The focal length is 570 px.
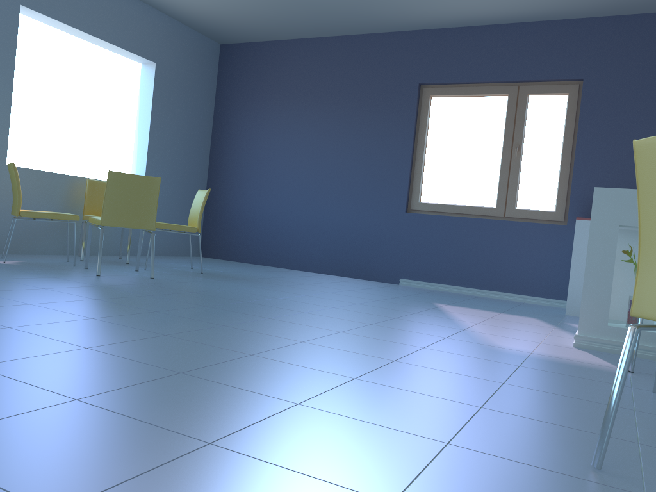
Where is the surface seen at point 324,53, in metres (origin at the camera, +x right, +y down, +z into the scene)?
(-0.04, -2.04, 6.02)

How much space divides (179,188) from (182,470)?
555 cm

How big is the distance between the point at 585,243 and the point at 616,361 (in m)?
1.94

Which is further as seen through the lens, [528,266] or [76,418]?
[528,266]

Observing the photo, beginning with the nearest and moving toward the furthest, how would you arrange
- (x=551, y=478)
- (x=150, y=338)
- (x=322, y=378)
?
(x=551, y=478) → (x=322, y=378) → (x=150, y=338)

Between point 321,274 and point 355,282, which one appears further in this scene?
point 321,274

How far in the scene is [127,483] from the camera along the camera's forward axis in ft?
3.05

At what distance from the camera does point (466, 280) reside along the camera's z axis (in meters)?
5.28

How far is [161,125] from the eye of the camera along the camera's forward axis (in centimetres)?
595

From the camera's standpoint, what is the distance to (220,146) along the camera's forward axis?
6.61 metres

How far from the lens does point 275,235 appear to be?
6.24 metres

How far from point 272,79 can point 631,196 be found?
4434 millimetres

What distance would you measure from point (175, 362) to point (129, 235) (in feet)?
11.1

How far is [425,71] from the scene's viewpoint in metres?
5.51

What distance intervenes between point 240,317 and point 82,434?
1576mm

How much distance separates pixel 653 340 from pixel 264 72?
4.93 metres

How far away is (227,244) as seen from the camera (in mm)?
6531

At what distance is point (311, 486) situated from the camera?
3.24 feet

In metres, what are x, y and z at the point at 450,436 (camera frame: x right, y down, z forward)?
(0.28, 0.44, 1.32)

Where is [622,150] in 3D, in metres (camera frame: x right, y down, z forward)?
(2.45, -0.80, 4.72)

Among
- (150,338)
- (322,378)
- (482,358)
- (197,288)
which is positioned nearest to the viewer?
(322,378)

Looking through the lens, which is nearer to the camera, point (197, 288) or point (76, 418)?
point (76, 418)

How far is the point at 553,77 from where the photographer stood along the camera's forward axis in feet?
16.3
